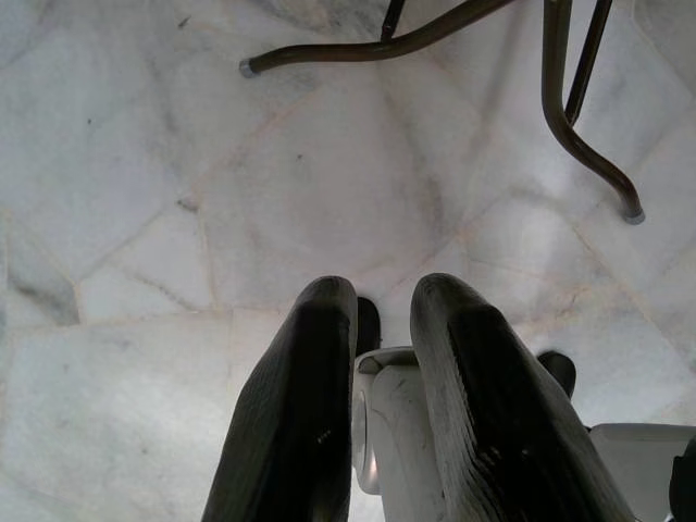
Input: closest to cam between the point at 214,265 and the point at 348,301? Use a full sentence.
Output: Looking at the point at 214,265 and the point at 348,301, the camera sits closer to the point at 348,301.
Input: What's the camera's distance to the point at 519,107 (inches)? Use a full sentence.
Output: The photo places the point at 519,107 at a depth of 27.1 inches.
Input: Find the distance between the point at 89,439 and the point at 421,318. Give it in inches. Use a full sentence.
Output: The point at 421,318 lies at a distance from the point at 89,439 of about 28.5 inches.
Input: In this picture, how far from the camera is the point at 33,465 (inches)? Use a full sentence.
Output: In this image, the depth of the point at 33,465 is roughly 25.1 inches.
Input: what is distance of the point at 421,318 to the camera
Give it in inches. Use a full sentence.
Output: From the viewpoint of this photo, the point at 421,318 is 3.6 inches away.
